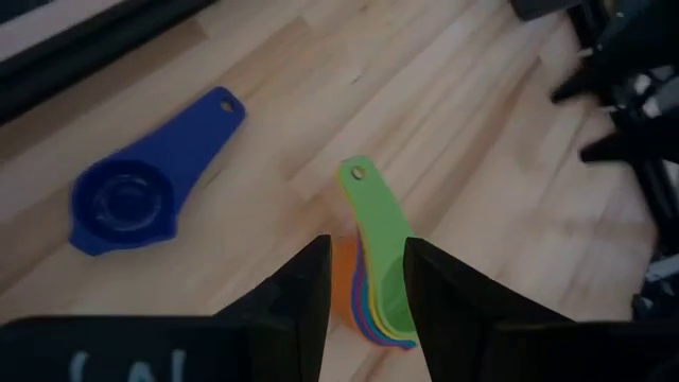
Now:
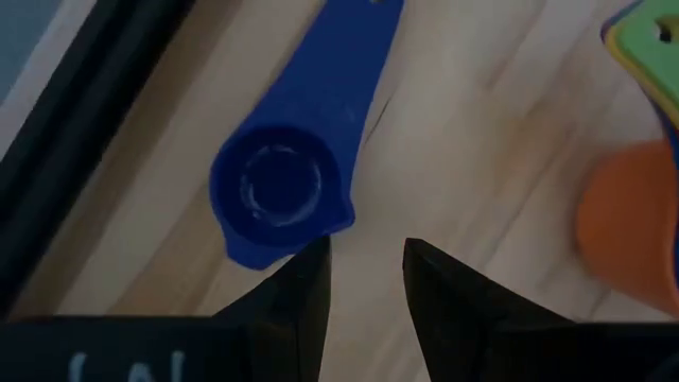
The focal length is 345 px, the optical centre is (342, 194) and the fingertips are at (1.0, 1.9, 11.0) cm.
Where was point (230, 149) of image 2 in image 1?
[98, 168]
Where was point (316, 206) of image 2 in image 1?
[151, 222]
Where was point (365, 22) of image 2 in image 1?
[220, 121]
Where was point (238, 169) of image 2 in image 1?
[98, 183]
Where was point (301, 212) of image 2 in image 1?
[138, 224]
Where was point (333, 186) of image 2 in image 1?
[167, 211]
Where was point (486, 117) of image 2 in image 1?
[282, 196]
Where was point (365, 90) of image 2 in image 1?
[206, 157]
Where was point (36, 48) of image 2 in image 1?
out of view
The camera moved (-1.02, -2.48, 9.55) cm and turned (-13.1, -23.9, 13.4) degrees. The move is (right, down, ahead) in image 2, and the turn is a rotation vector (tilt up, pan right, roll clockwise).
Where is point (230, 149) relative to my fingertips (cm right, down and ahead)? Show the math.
Same point in image 1: (98, 168)
Lens distortion: small, but the parallax is too slight for a reliable depth
Depth by eye ≈ 13.5 cm
Right of the camera = (x − centre x) × depth / focal length = (230 − 342) × 13.5 / 345 = -4.4 cm
Down from the camera = (y − centre y) × depth / focal length = (149 − 194) × 13.5 / 345 = -1.8 cm
From the fingertips = (right, down, depth) − fingertips = (-4.4, -1.8, 13.5) − (1.0, 1.9, 11.0) = (-5.4, -3.7, 2.5) cm
Would closing now pinch that exact spot? no
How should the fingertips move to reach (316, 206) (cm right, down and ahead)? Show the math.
Same point in image 1: (151, 222)
Lens distortion: small
Without the rotation = (151, 222) rotated by (13.1, 23.9, -13.4) degrees = (312, 166)
Disparity in y = 166 − 206 = -40 px
Pixels from centre = 166 − 194 = -28 px
Depth = (focal length × move down − pixels from centre × move ahead) / disparity = (345 × (-2.48) − (-28) × 9.55) / (-40) = (-855.6 − (-267.4)) / (-40) = -588.2 / (-40) = 14.7 cm
Right of the camera = (x − centre x) × depth / focal length = (316 − 342) × 14.7 / 345 = -1.1 cm
Down from the camera = (y − centre y) × depth / focal length = (206 − 194) × 14.7 / 345 = 0.5 cm
From the fingertips = (right, down, depth) − fingertips = (-1.1, 0.5, 14.7) − (1.0, 1.9, 11.0) = (-2.1, -1.4, 3.7) cm
Would closing now pinch that exact spot? no
